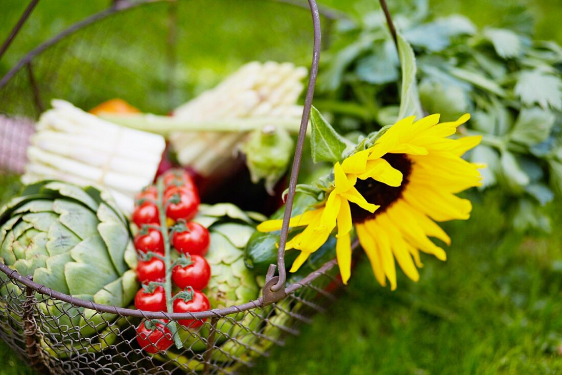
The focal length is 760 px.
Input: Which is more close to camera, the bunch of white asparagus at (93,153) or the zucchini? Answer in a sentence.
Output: Checking the bunch of white asparagus at (93,153) against the zucchini, the one with less depth is the zucchini.
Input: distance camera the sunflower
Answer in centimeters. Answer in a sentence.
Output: The estimated depth of the sunflower from the camera is 61.9 centimeters.
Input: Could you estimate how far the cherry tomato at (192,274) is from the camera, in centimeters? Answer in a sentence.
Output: The camera sees the cherry tomato at (192,274) at a depth of 57.5 centimeters.
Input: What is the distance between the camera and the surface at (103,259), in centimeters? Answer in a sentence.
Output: Seen from the camera, the surface at (103,259) lies at a depth of 59.4 centimeters.
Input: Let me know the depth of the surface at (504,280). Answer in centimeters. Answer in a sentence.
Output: The surface at (504,280) appears at a camera distance of 77.7 centimeters.
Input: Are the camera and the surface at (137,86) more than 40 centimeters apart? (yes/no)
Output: yes
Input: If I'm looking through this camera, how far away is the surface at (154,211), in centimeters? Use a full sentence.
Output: The distance from the camera to the surface at (154,211) comes out to 63.2 centimeters.
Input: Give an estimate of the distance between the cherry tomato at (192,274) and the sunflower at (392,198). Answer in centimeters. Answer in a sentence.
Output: A straight line from the cherry tomato at (192,274) to the sunflower at (392,198) would be 17.2 centimeters long.
